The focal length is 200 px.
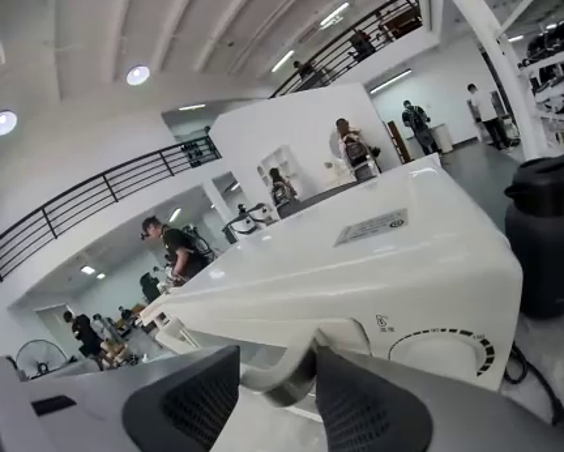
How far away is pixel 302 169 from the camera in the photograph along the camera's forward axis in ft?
12.969

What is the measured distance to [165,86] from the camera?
15.106ft

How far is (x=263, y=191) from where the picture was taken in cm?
479.4

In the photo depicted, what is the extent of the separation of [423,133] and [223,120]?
4.749 m

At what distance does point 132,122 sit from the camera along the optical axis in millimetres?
3930

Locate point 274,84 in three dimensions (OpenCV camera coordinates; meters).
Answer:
(-0.281, -5.913, 7.439)

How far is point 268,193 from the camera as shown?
4723 mm

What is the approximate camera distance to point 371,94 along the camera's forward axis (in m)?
4.464

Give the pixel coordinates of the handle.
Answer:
(280, 370)

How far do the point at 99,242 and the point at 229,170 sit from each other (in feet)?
11.578

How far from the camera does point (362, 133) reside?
3074 mm

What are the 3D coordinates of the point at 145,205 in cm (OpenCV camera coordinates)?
(-285.4, -48.7, 367.6)

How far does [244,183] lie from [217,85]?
384.3 centimetres

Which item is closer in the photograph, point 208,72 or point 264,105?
point 264,105

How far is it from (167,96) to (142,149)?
75.97 inches

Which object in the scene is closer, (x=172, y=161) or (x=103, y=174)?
(x=103, y=174)

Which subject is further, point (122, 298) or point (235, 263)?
point (122, 298)

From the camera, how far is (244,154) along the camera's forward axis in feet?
15.256
